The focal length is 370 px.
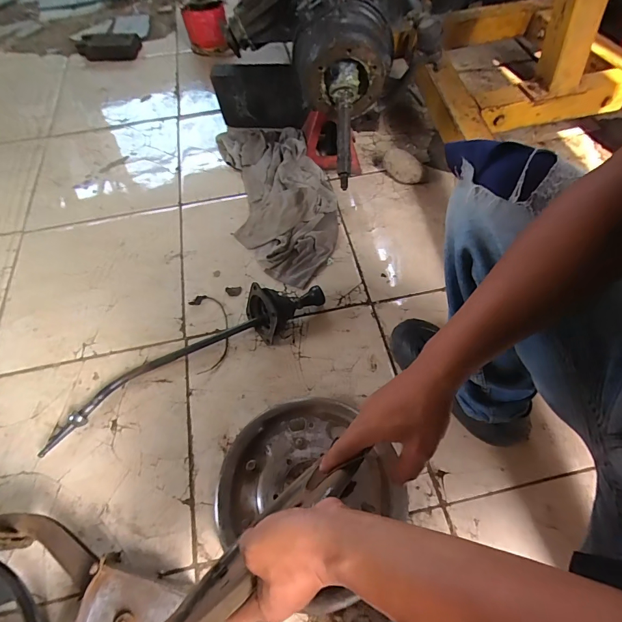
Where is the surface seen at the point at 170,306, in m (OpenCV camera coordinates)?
(-0.304, -0.009, 0.797)

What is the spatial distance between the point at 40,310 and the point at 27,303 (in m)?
0.036

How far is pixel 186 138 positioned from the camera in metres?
1.055

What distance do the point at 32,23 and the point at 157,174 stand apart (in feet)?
2.904

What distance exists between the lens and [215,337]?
758mm

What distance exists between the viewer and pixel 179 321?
0.780 m

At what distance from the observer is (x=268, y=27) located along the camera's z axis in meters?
0.869

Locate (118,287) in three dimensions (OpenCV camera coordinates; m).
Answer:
(-0.427, -0.053, 0.819)

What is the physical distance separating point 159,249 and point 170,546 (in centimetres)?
60.8

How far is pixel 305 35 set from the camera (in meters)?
0.621

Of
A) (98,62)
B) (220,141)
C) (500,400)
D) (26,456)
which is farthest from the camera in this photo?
(98,62)

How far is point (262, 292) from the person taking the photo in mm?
716

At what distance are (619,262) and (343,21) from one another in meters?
0.577

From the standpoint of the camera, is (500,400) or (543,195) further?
(500,400)

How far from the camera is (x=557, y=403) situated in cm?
44.6

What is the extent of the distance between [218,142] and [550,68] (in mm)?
799

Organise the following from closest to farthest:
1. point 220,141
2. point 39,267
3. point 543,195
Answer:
point 543,195 < point 39,267 < point 220,141

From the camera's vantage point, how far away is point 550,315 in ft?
1.013

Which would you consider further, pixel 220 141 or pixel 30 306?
pixel 220 141

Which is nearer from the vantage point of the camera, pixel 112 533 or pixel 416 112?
pixel 112 533

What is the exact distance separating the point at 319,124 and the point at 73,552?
0.985 meters

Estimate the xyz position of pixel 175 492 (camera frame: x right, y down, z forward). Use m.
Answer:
(-0.226, 0.304, 0.617)

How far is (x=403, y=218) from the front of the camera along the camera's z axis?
913mm
